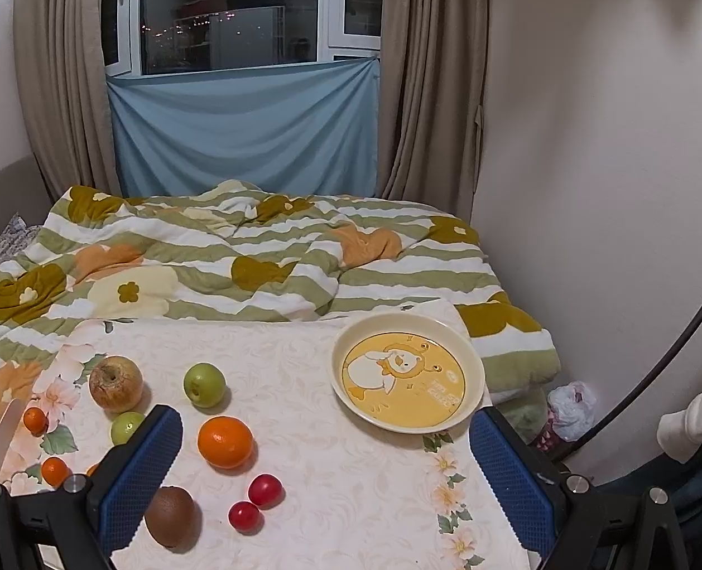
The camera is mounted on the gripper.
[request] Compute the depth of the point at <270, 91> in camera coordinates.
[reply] 136.0 cm
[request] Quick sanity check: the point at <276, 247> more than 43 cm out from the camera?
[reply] yes
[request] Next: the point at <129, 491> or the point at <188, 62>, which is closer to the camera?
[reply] the point at <129, 491>
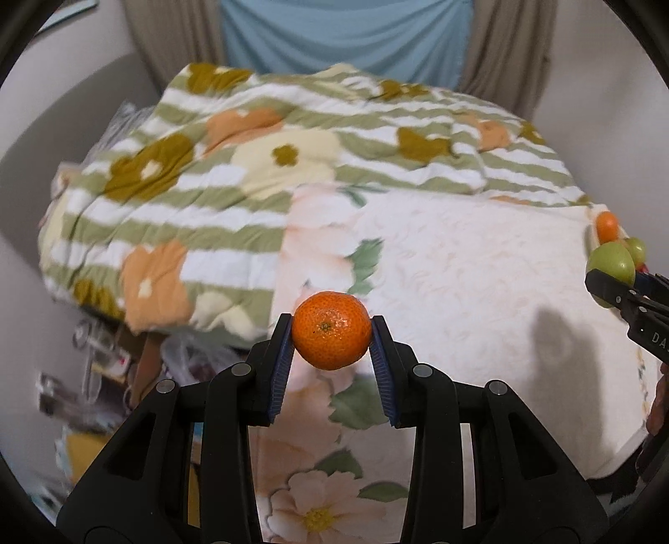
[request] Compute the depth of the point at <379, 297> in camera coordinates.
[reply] 23.6 cm
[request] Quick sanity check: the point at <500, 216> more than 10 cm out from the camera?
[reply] yes
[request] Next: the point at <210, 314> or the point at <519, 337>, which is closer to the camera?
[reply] the point at <519, 337>
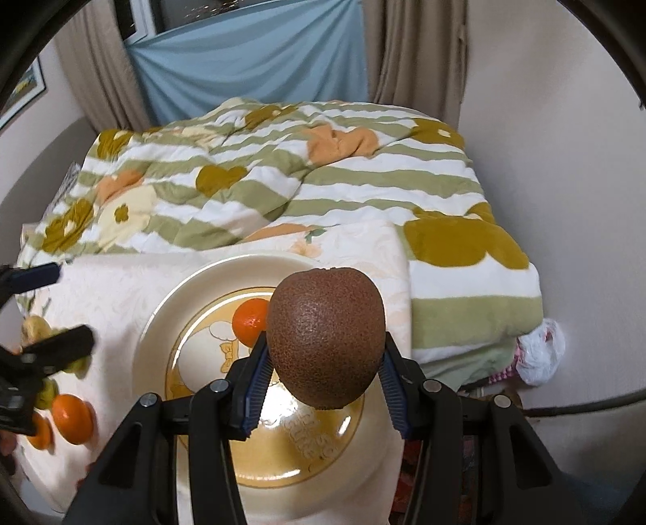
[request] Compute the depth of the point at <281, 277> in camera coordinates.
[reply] 19.9 cm
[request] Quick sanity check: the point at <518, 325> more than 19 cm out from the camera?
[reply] yes
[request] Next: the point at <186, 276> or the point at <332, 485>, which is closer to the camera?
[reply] the point at <332, 485>
